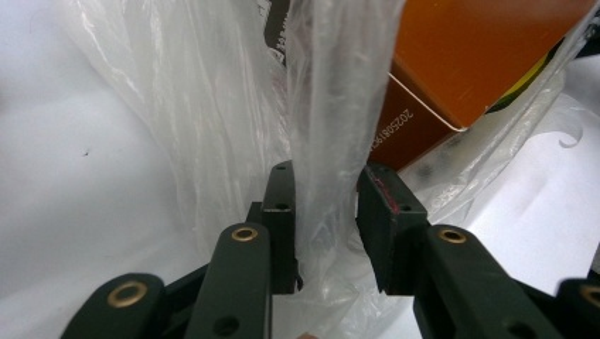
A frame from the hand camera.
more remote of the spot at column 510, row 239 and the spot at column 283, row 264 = spot at column 510, row 239
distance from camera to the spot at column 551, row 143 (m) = 0.184
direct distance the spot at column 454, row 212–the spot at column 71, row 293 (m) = 0.135
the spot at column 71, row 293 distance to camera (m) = 0.080
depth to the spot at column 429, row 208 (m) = 0.124
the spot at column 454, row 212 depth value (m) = 0.129
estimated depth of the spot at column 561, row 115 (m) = 0.203
